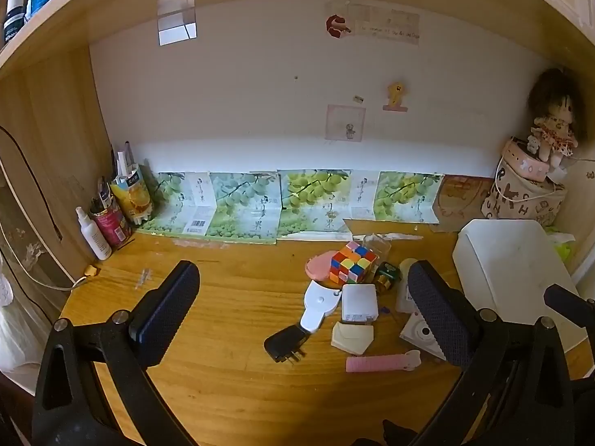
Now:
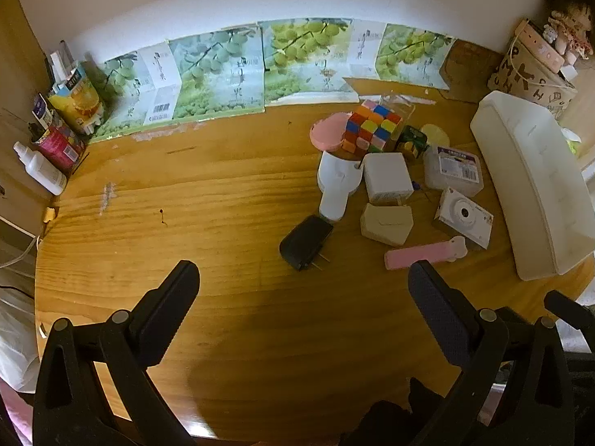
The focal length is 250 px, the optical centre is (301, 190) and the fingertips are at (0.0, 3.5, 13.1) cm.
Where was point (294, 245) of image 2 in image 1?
[276, 342]
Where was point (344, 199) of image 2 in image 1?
[320, 316]
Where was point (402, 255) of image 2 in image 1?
[360, 362]
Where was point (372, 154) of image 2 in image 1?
[348, 285]
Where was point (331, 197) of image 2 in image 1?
[310, 314]
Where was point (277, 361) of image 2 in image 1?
[246, 421]
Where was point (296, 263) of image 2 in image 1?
[274, 355]
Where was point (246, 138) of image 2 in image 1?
[258, 263]
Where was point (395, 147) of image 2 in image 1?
[373, 279]
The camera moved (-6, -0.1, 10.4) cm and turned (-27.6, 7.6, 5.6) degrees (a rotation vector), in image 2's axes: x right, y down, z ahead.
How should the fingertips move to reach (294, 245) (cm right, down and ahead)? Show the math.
Match in image 1: (276, 342)
Lens distortion: noticeable, but triangulation still works here
Without the rotation = (276, 342) rotated by (27.6, -7.6, -5.6) degrees = (255, 210)
Parallax in x = 255 - 294 = -39 px
Pixels from centre = 255 - 301 = -46 px
Depth = (focal length * move right - pixels from centre * move ahead) / parallax = (250 * (-6) - (-46) * 10.4) / (-39) = (-1500 - (-478.4)) / (-39) = -1021.6 / (-39) = 26.2 cm
Right of the camera = (x - centre x) * depth / focal length = (294 - 301) * 26.2 / 250 = -0.7 cm
Down from the camera = (y - centre y) * depth / focal length = (245 - 190) * 26.2 / 250 = 5.8 cm
Offset = (right, down, depth) - fingertips = (-0.7, 5.8, 26.2) - (0.0, 3.5, 13.1) = (-0.7, 2.3, 13.1) cm
If I closed now, would that point be between the fingertips? no
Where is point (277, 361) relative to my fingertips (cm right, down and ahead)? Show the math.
Match in image 1: (246, 421)
Lens distortion: too large to triangulate
Depth: about 21.8 cm
Right of the camera: about -2.5 cm
Down from the camera: about 17.9 cm
Offset = (right, down, depth) - fingertips = (-2.5, 17.9, 21.8) - (0.0, 3.5, 13.1) = (-2.5, 14.4, 8.7) cm
If I closed now, would that point be between the fingertips? no
